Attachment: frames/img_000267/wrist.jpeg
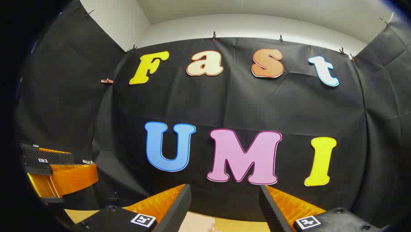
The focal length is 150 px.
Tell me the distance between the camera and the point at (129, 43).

Roughly 1396 mm.

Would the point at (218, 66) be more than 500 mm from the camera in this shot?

Yep.

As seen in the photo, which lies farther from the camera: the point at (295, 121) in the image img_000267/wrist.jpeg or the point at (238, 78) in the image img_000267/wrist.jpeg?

The point at (238, 78) in the image img_000267/wrist.jpeg.

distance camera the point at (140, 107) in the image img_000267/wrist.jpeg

Roughly 853 mm.

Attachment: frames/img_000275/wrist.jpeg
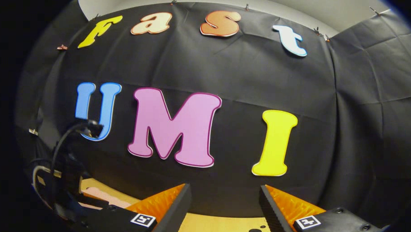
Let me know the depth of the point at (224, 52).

Roughly 575 mm.

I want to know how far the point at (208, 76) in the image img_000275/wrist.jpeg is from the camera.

Roughly 555 mm.

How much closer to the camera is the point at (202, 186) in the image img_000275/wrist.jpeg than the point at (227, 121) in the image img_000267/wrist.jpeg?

203 mm.

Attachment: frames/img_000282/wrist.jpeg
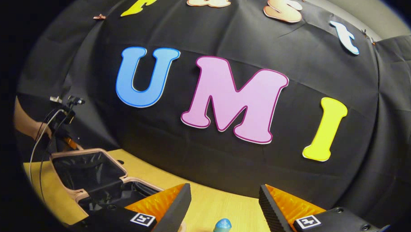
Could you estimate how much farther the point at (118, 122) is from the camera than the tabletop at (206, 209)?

Roughly 225 mm.

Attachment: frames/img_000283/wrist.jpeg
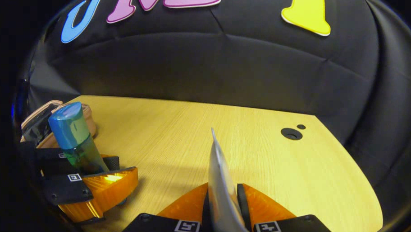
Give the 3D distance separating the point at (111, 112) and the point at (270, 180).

Roughly 489 mm.

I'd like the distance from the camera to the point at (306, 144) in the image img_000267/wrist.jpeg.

Roughly 567 mm.

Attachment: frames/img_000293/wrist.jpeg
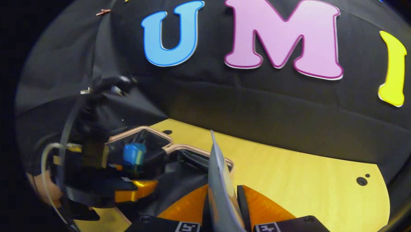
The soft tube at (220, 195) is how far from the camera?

Roughly 97 mm.

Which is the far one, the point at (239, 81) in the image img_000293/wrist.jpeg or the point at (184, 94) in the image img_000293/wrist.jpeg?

The point at (184, 94) in the image img_000293/wrist.jpeg.

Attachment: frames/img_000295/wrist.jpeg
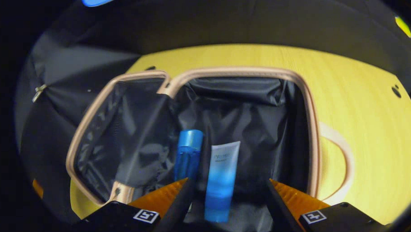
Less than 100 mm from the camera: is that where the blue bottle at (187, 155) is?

Nope.

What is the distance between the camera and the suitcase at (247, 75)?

Roughly 224 mm.

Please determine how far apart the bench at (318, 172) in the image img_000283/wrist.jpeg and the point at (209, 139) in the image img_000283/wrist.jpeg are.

Roughly 231 mm.

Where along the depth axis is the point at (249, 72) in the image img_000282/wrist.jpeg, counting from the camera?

Roughly 489 mm.

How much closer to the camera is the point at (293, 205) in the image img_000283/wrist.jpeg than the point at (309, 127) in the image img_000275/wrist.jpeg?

387 mm.

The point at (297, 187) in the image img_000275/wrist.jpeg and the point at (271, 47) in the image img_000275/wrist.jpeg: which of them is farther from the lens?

The point at (271, 47) in the image img_000275/wrist.jpeg.

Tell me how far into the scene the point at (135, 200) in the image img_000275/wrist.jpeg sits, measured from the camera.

Roughly 567 mm.

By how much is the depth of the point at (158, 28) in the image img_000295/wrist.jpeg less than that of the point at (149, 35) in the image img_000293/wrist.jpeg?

148 mm.

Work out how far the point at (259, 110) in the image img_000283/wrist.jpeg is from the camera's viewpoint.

Roughly 413 mm.

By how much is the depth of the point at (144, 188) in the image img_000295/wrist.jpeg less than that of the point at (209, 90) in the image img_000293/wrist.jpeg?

343 mm.

